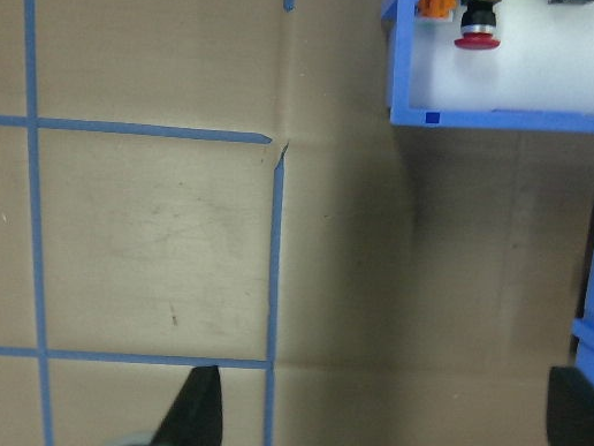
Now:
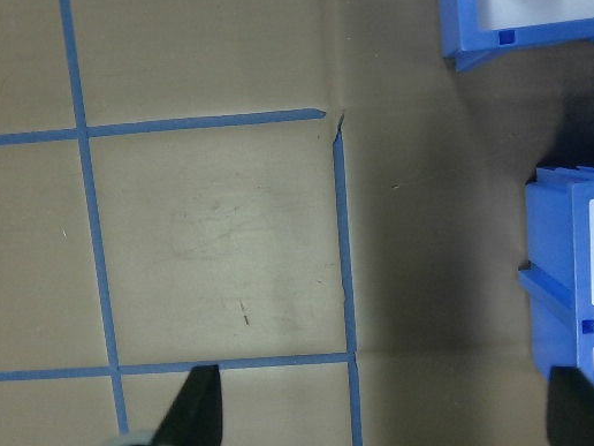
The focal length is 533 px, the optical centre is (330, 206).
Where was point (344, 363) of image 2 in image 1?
[262, 370]
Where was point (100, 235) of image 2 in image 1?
[40, 224]
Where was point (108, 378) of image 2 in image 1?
[35, 360]
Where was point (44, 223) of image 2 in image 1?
out of view
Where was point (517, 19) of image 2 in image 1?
[456, 84]
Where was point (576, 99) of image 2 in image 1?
[499, 161]
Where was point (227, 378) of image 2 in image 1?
[152, 372]
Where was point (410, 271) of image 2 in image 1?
[331, 294]
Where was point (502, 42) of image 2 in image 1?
[428, 121]
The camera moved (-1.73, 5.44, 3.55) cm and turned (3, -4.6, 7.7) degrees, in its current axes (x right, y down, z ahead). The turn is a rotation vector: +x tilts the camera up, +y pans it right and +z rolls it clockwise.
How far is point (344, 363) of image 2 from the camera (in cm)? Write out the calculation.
Match in image 1: (262, 370)
Lens distortion: small
Corrected for the turn = (262, 370) rotated by (-3, 4.6, -7.7) degrees = (329, 405)
Disparity in y = 405 - 363 = 42 px
Pixels from centre = 405 - 206 = 199 px
Depth = (focal length * move down - pixels from centre * move ahead) / disparity = (533 * 5.44 - 199 * 3.55) / 42 = (2899.52 - 706.45) / 42 = 2193.07 / 42 = 52.2 cm
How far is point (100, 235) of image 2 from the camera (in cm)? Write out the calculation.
Match in image 1: (40, 224)
Lens distortion: small
Corrected for the turn = (40, 224) rotated by (-3, 4.6, -7.7) degrees = (98, 285)
Disparity in y = 285 - 235 = 50 px
Pixels from centre = 285 - 206 = 79 px
Depth = (focal length * move down - pixels from centre * move ahead) / disparity = (533 * 5.44 - 79 * 3.55) / 50 = (2899.52 - 280.45) / 50 = 2619.07 / 50 = 52.4 cm
